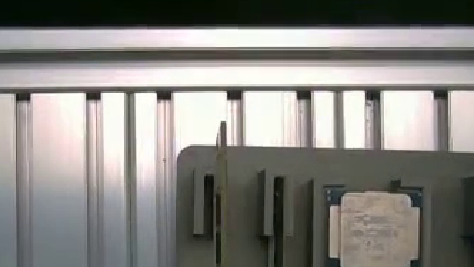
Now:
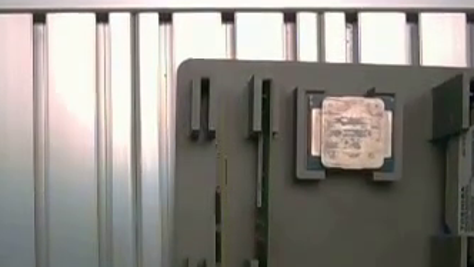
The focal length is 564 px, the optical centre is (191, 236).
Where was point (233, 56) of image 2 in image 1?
[240, 140]
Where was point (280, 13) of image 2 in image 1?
[293, 91]
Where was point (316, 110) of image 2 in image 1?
[334, 207]
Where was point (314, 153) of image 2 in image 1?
[333, 255]
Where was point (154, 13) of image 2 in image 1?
[152, 92]
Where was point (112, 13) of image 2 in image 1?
[104, 92]
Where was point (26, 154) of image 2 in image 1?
[8, 252]
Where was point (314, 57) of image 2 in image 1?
[331, 139]
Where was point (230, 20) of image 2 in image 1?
[237, 98]
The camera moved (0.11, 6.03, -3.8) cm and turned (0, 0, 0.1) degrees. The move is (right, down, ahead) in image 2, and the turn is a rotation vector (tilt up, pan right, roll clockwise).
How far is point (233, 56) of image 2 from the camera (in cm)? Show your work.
In image 1: (240, 140)
Lens distortion: small
Without the rotation = (240, 140) rotated by (0, 0, -0.1) degrees = (240, 140)
Disparity in y = 140 - 56 = 84 px
Pixels from centre = 140 - 236 = -96 px
Depth = (focal length * move down - pixels from centre * move ahead) / disparity = (564 * 6.03 - (-96) * (-3.8)) / 84 = (3400.92 - 364.8) / 84 = 3036.12 / 84 = 36.1 cm
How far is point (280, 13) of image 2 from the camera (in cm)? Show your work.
In image 1: (293, 91)
Lens distortion: small
Without the rotation = (293, 91) rotated by (0, 0, -0.1) degrees = (293, 91)
Disparity in y = 91 - 13 = 78 px
Pixels from centre = 91 - 236 = -145 px
Depth = (focal length * move down - pixels from centre * move ahead) / disparity = (564 * 6.03 - (-145) * (-3.8)) / 78 = (3400.92 - 551) / 78 = 2849.92 / 78 = 36.5 cm
